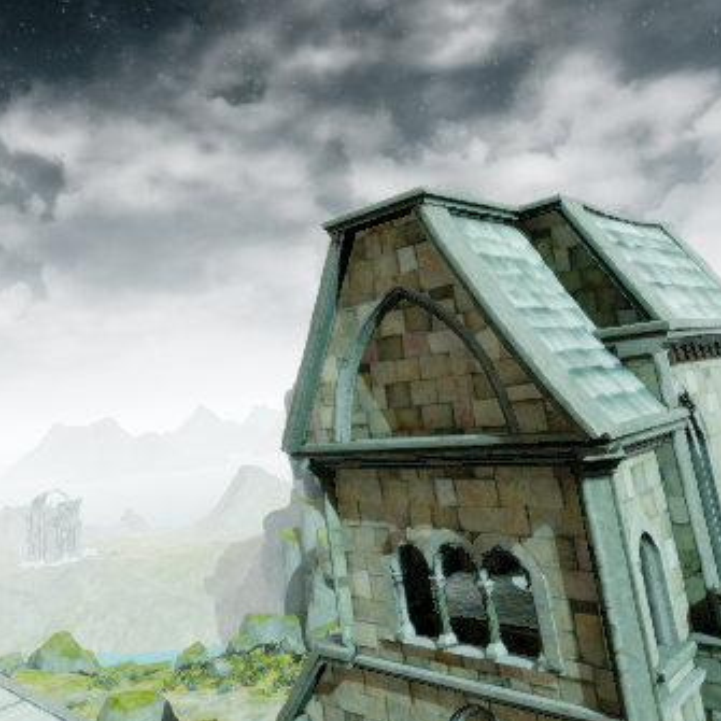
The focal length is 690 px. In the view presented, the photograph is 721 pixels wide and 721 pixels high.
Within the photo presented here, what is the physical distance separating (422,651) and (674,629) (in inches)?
166

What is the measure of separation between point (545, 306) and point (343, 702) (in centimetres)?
903

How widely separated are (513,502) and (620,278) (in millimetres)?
4760

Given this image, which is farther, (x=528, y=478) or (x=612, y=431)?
(x=528, y=478)

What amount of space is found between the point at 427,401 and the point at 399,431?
0.91 meters

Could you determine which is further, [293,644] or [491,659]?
[293,644]

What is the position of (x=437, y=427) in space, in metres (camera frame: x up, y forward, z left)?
(-1.15, 13.31, -1.33)

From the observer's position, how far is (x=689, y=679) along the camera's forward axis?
1279 centimetres

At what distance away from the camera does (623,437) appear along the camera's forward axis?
11427mm

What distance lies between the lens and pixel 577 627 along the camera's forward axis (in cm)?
1199

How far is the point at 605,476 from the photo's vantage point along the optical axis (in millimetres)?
11576

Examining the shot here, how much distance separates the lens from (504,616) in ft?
53.0

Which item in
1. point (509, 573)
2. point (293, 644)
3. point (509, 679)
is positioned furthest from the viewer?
point (293, 644)

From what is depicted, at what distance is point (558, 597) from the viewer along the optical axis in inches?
478

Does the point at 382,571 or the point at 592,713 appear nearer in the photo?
the point at 592,713

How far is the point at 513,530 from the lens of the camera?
12.6 m

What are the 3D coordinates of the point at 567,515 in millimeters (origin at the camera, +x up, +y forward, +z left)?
(-2357, 11949, -3156)

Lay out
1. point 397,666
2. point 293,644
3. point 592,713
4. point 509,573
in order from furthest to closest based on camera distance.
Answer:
point 293,644 → point 509,573 → point 397,666 → point 592,713

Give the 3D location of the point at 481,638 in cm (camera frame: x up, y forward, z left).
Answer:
(-572, 1596, -238)

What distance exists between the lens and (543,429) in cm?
1171

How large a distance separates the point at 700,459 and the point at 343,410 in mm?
7405

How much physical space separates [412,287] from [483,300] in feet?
5.76

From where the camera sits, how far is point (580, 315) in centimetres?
1427
